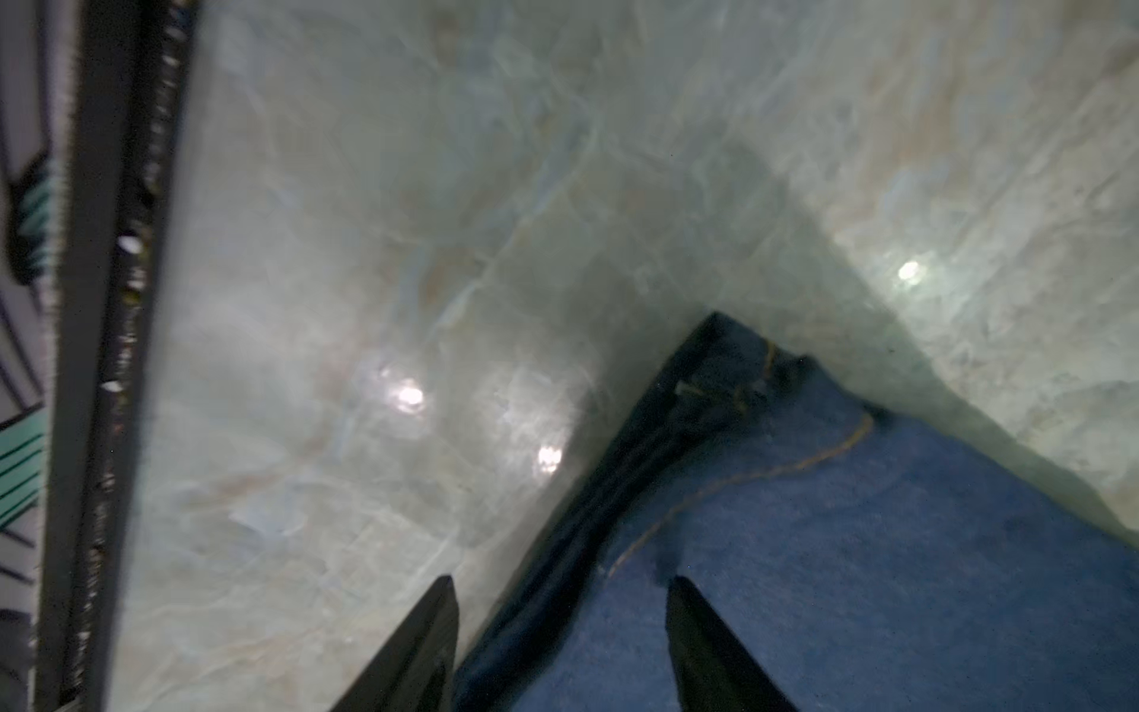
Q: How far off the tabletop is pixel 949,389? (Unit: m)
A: 0.000
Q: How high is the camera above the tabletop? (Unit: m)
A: 0.073
